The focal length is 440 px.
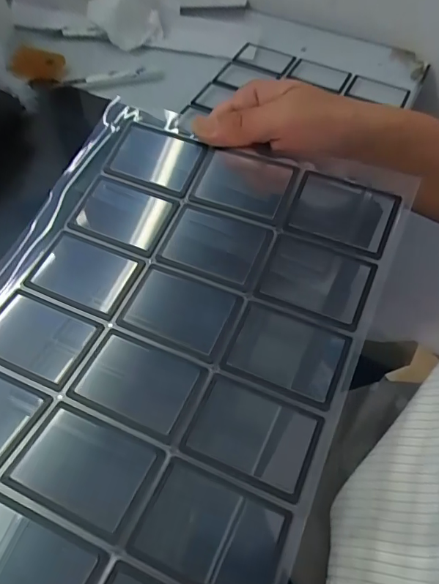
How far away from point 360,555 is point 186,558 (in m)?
0.099

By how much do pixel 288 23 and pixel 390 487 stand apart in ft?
1.779

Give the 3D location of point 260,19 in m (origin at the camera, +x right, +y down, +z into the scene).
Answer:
(0.054, -0.355, 0.576)

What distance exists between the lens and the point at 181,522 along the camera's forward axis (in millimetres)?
244

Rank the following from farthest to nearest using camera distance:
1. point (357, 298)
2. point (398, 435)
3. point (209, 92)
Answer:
point (209, 92) > point (357, 298) > point (398, 435)

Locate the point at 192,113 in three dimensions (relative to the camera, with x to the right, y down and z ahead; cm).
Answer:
(-2.6, -17.3, 42.9)

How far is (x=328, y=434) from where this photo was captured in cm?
20.5

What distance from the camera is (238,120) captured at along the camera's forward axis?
283 mm

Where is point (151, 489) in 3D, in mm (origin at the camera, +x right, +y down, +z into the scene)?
(-31, 89, 196)

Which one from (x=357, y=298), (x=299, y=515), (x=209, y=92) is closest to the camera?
(x=299, y=515)

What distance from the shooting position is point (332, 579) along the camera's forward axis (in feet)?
0.825

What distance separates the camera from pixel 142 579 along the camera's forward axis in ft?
0.563

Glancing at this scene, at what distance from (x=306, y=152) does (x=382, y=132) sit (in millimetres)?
53

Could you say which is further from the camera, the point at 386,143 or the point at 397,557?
the point at 386,143

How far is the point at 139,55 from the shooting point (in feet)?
1.637

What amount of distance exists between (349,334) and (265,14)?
502mm

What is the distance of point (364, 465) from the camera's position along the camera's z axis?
273 mm

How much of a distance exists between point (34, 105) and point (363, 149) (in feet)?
0.996

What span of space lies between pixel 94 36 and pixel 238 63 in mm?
170

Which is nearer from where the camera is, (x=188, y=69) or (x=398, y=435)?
(x=398, y=435)

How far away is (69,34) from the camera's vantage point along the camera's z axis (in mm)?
520

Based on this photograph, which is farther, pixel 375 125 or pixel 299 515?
pixel 375 125

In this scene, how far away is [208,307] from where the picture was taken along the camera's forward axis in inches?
9.93
